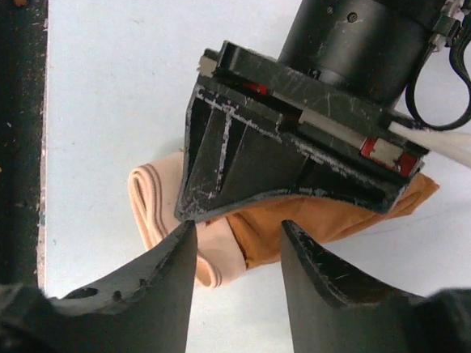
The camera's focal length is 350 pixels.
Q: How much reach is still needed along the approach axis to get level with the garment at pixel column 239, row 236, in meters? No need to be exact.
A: 0.04 meters
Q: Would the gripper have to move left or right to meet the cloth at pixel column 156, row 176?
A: left
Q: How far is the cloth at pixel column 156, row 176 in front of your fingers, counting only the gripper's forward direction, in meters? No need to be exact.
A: 0.04 meters
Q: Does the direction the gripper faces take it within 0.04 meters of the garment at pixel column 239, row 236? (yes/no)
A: no
